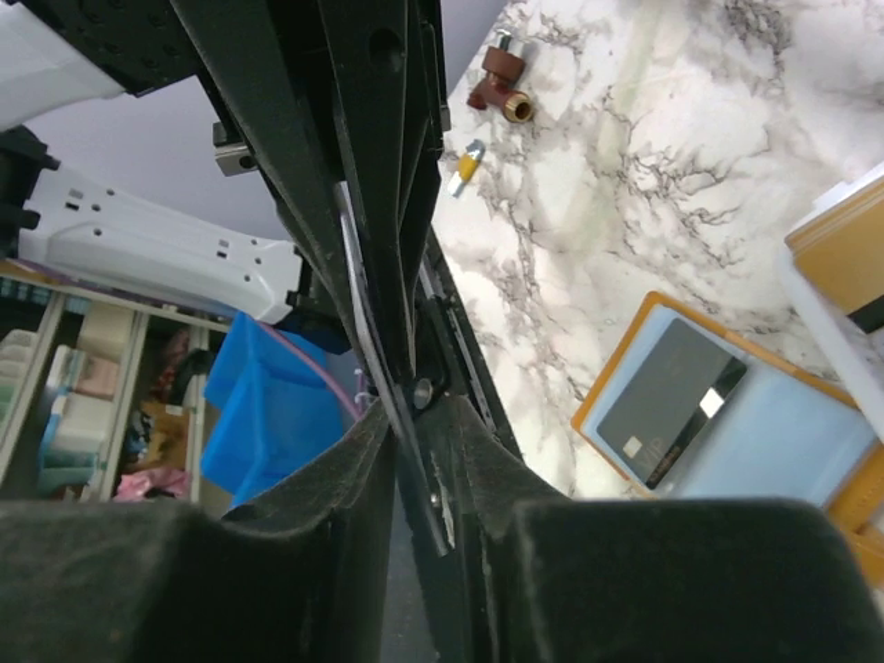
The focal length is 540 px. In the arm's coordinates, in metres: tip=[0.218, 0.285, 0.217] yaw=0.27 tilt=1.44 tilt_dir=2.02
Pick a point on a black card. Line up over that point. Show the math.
Black card: at (680, 387)
Where the gripper would land: (759, 486)
Gap right in the image ≈ -0.029 m
Gap up in the image ≈ 0.059 m
Image right, in the arm's axes = (cos(yaw), sin(yaw)) = (cos(0.27), sin(0.27)) = (0.964, 0.267)
Image up, in the arm's axes = (-sin(yaw), cos(yaw)) = (-0.267, 0.964)
Move = gap right × image right + gap up × image up = -0.029 × (0.964, 0.267) + 0.059 × (-0.267, 0.964) = (-0.044, 0.049) m
Target = tip + move = (0.218, 0.285) + (-0.044, 0.049) = (0.174, 0.334) m
Length of the move = √((-0.044)² + 0.049²) = 0.066 m
Lined up before the move (within 0.02 m)? 0.066 ≥ 0.02, so no
